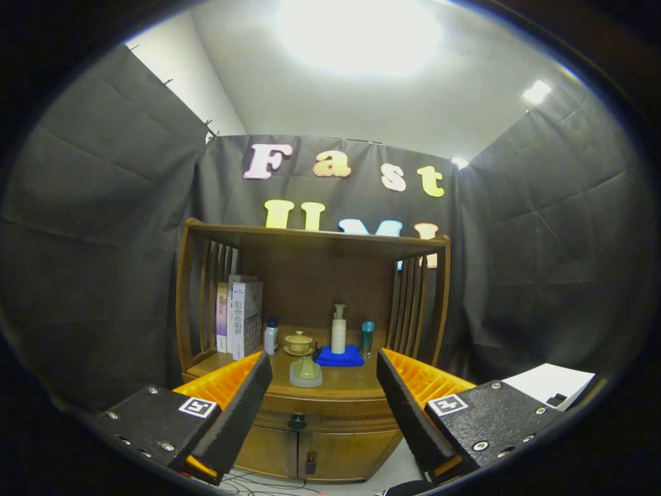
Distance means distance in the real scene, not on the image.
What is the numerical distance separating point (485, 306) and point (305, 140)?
161.8 centimetres

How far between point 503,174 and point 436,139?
1.583m

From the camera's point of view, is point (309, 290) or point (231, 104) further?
point (231, 104)

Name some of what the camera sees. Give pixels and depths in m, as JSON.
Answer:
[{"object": "closed drawer", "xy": [326, 419], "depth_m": 0.337}, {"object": "smooth wood countertop", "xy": [350, 386], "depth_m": 0.413}]

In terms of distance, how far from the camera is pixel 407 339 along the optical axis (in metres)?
0.521

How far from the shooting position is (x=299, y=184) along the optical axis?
4.101 ft

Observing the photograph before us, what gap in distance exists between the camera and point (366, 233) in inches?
46.22

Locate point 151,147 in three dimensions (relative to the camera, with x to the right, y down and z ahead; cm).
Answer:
(-91.7, -61.6, 76.8)

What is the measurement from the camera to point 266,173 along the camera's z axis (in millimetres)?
1270

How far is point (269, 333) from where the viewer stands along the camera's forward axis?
565 millimetres

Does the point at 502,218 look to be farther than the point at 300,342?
Yes

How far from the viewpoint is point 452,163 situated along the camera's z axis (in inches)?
57.85

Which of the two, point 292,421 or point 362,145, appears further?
point 362,145

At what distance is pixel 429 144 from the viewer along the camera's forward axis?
2241 mm

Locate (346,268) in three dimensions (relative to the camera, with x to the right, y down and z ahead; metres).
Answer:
(0.054, 0.077, 0.743)

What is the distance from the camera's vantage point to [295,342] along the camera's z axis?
577mm

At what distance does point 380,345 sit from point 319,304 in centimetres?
27.5

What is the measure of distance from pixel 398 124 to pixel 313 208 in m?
1.928
